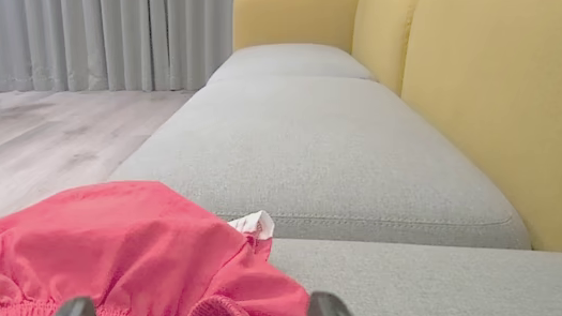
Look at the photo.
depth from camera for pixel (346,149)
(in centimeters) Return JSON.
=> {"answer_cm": 79.3}
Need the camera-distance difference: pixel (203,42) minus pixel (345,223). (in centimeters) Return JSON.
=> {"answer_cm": 309.4}
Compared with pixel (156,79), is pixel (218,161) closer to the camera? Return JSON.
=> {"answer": true}
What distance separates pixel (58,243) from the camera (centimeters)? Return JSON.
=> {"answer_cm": 26.6}
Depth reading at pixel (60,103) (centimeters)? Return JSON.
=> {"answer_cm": 328.6}
